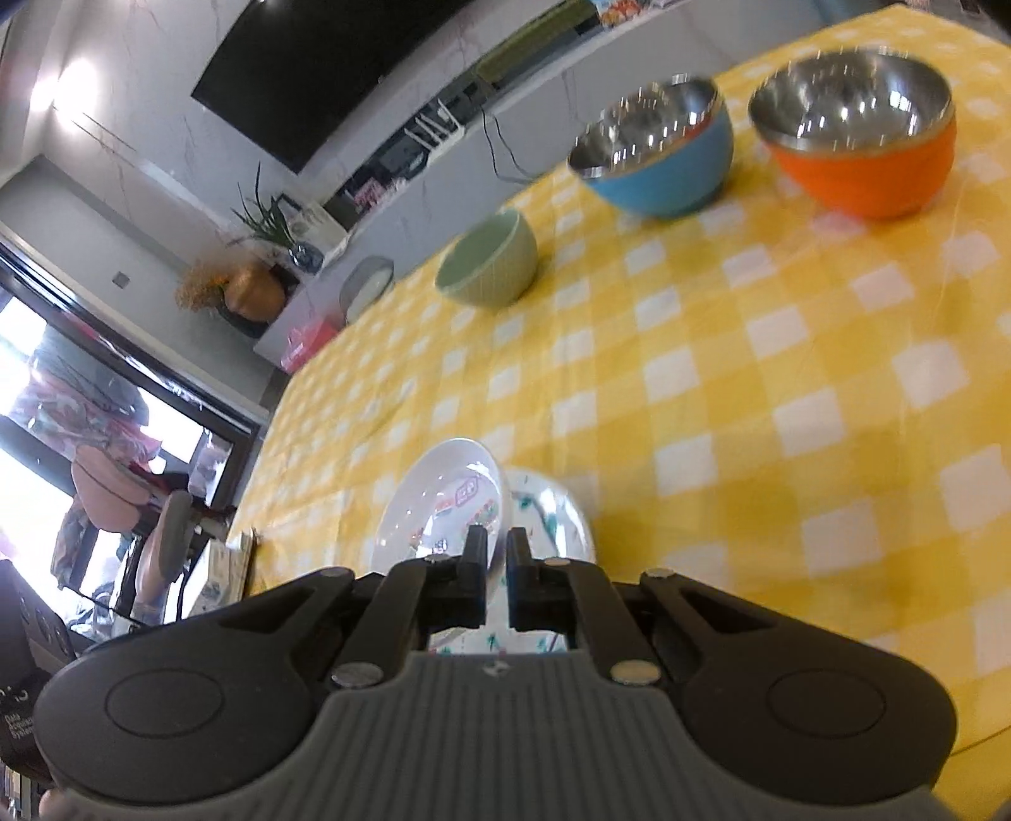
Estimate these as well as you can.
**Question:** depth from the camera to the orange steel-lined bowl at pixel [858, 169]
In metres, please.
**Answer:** Approximately 0.142 metres.

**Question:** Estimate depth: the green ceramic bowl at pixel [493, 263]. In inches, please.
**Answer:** Approximately 13.6 inches.

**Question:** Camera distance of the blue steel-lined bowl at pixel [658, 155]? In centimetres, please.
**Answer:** Approximately 23.7 centimetres.

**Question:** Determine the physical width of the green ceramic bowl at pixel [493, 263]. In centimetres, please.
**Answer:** Approximately 8.4 centimetres.

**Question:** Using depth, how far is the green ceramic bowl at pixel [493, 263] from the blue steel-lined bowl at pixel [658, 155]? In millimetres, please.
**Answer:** Approximately 152 millimetres.

